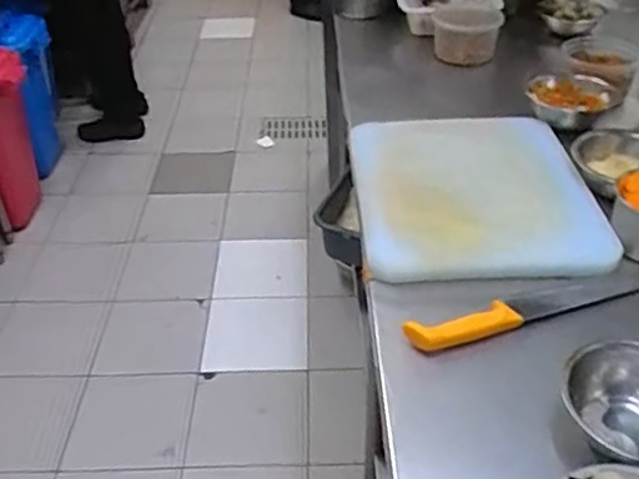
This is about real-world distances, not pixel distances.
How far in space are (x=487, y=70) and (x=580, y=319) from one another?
828 millimetres

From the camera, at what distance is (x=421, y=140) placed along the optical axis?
1166 mm

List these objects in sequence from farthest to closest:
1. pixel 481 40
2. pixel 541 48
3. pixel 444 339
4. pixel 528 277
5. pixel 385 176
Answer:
pixel 541 48, pixel 481 40, pixel 385 176, pixel 528 277, pixel 444 339

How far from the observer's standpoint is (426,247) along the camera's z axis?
0.966 metres

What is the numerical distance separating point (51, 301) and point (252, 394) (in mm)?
776

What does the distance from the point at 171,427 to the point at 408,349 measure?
4.292 feet

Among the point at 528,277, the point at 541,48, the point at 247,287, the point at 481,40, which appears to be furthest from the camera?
the point at 247,287

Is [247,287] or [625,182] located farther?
[247,287]

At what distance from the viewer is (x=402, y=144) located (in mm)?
1157

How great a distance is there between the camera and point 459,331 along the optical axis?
2.730ft

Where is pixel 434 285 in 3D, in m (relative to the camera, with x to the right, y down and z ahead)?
(0.157, 0.062, 0.943)

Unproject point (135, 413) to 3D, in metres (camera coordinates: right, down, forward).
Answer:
(-0.526, 0.497, 1.987)

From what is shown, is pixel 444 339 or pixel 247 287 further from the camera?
pixel 247 287

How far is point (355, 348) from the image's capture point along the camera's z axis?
1.988m

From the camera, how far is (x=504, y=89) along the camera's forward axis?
5.190 ft

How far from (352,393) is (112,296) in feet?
2.850

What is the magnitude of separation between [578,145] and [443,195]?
245mm

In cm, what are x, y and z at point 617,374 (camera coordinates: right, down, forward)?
(31.4, 14.3, 73.0)

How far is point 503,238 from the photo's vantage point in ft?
3.250

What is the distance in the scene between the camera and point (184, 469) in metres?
1.721

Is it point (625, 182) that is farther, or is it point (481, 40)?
point (481, 40)

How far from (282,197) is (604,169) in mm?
1818

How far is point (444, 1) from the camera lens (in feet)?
5.407
